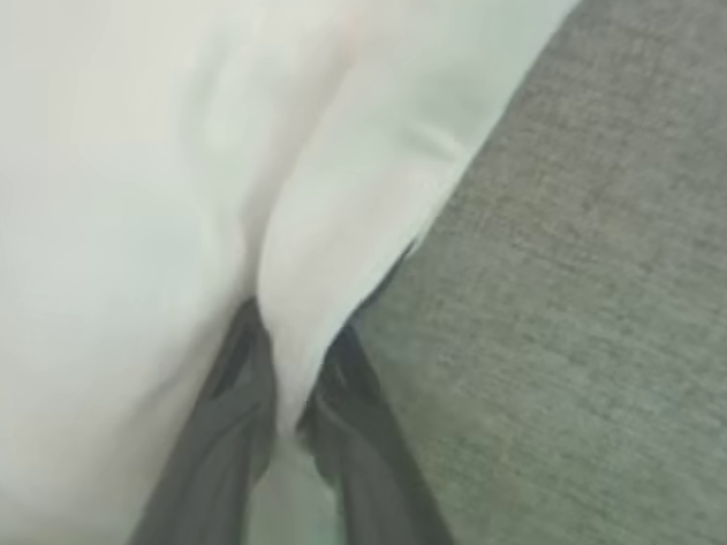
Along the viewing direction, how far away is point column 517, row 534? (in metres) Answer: 0.10 m
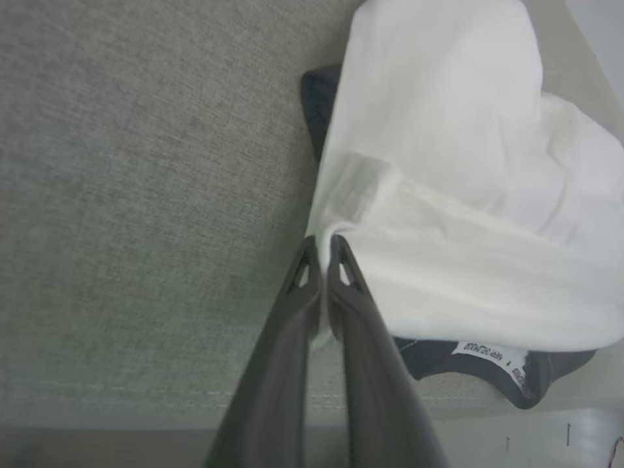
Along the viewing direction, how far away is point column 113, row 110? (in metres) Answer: 0.10 m
